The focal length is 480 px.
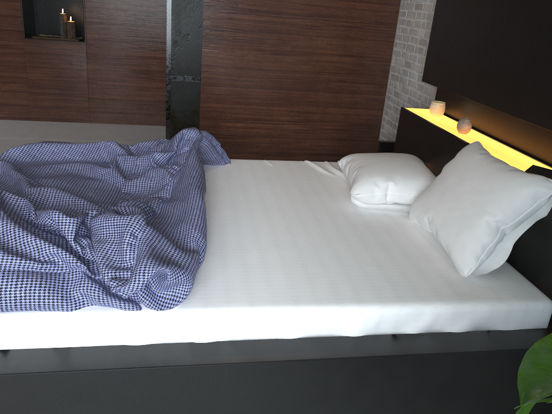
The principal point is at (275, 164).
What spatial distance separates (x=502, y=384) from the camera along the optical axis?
1.58 metres

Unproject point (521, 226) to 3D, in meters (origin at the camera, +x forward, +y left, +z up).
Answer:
(1.74, -0.90, -0.23)

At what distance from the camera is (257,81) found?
3732 millimetres

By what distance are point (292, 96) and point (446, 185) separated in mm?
2047

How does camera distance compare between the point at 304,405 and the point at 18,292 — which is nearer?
the point at 18,292

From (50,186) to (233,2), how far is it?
2.10m

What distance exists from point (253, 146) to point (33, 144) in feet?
6.28

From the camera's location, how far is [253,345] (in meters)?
1.45

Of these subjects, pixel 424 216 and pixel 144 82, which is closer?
pixel 424 216

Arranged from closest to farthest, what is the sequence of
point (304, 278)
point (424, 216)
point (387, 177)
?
point (304, 278), point (424, 216), point (387, 177)

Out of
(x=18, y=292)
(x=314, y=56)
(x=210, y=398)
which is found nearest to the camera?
(x=18, y=292)

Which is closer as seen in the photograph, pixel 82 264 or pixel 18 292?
pixel 18 292

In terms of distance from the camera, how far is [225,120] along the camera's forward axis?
3.79 metres

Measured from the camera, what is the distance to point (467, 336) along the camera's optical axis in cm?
158

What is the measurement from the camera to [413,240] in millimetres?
1987

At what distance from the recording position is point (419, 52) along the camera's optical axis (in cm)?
338

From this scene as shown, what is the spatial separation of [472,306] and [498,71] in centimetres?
116

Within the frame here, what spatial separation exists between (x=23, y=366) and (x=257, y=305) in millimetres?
665

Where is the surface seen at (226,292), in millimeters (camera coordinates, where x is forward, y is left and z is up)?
(1523, 158, -411)

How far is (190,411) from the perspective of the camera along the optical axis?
55.3 inches

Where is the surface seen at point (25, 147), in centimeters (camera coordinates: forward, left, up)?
(222, 117, 8)

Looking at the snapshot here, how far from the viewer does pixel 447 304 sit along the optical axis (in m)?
1.57

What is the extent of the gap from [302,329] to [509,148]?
138 cm
